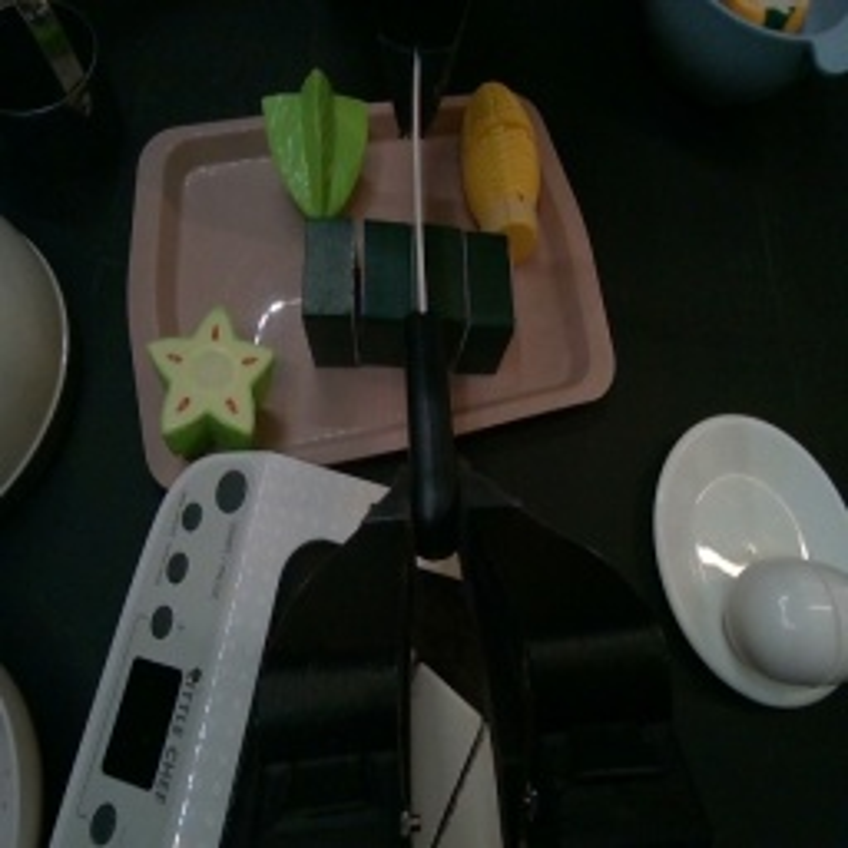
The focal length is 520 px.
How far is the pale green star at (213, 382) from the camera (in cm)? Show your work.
True size ≈ 4.0 cm
Endpoints: (167, 390), (268, 373)
Apparent size = √((268 − 167)² + (390 − 373)²) = 102 px
Depth = focal length × true size ÷ apparent size = 520 × 4.0 ÷ 102 = 20.4 cm
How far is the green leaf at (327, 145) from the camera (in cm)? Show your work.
True size ≈ 4.8 cm
Endpoints: (269, 145), (362, 145)
Apparent size = 362 − 269 = 93 px
Depth = focal length × true size ÷ apparent size = 520 × 4.8 ÷ 93 = 26.8 cm
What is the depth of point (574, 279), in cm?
27.2
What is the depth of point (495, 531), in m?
0.106
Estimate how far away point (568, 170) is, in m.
0.313
